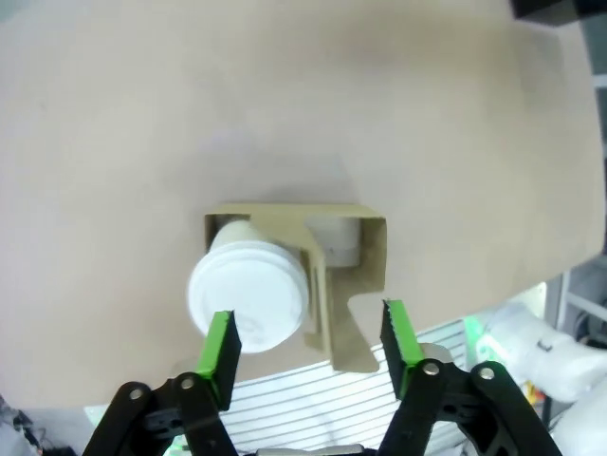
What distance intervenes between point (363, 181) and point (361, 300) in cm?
15.6

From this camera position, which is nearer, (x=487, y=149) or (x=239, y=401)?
(x=487, y=149)

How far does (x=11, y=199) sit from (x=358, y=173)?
479 millimetres

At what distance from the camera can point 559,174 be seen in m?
0.458

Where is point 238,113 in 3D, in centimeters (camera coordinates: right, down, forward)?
(-7.6, -13.9, 38.1)

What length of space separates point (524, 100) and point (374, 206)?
302 millimetres

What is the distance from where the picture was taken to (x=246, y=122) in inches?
15.11

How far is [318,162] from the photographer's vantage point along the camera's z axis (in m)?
0.405

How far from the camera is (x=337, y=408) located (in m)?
0.646

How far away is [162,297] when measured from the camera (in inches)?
16.19

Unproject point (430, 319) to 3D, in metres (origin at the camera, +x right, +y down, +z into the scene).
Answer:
(0.186, 0.127, 0.470)

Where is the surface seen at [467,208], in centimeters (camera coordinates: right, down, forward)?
(22.9, -3.4, 44.4)

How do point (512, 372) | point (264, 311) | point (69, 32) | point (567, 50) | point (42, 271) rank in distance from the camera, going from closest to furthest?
point (264, 311)
point (69, 32)
point (42, 271)
point (567, 50)
point (512, 372)

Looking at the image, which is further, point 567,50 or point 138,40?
point 567,50

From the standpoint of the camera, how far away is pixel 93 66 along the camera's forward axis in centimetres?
34.0

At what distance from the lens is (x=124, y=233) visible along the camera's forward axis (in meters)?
0.389

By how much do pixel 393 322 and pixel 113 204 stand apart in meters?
0.374

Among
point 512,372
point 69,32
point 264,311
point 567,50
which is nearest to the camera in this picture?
point 264,311

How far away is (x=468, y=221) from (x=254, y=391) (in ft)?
1.593

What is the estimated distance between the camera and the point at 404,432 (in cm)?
7.5

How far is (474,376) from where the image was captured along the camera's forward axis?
94 mm

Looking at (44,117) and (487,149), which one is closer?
(44,117)

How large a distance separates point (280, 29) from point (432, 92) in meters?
0.211
